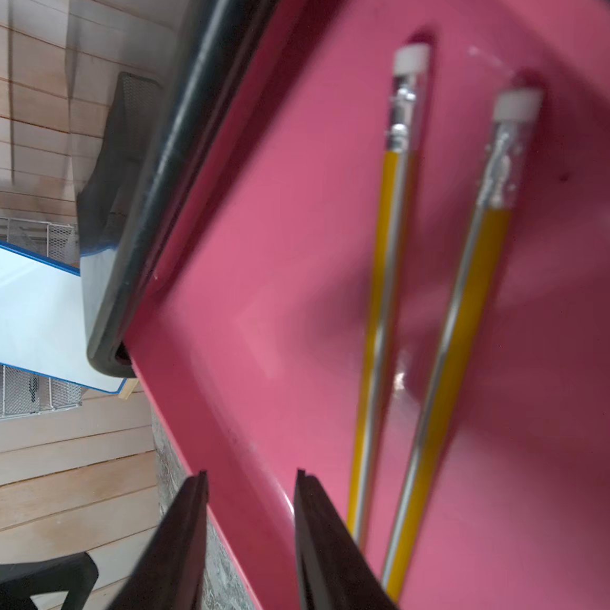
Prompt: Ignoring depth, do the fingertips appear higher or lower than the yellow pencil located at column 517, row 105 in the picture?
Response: lower

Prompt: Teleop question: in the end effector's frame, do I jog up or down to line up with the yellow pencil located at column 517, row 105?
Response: up

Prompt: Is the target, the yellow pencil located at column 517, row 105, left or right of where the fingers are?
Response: right

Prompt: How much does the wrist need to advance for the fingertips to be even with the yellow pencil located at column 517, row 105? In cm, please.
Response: 0.7 cm

